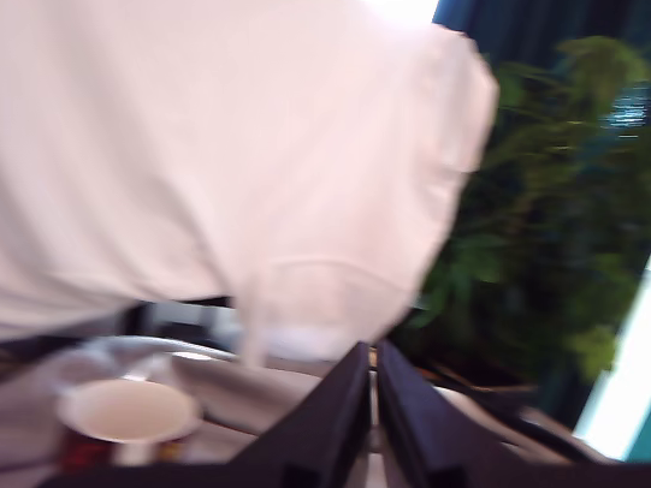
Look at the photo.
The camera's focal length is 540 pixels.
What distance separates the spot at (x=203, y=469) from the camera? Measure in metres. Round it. 0.06 m.
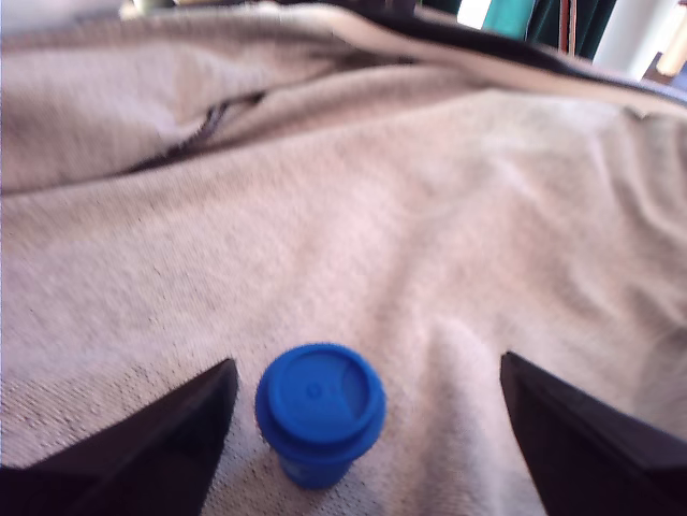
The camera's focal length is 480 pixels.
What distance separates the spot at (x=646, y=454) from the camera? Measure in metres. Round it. 0.08 m.
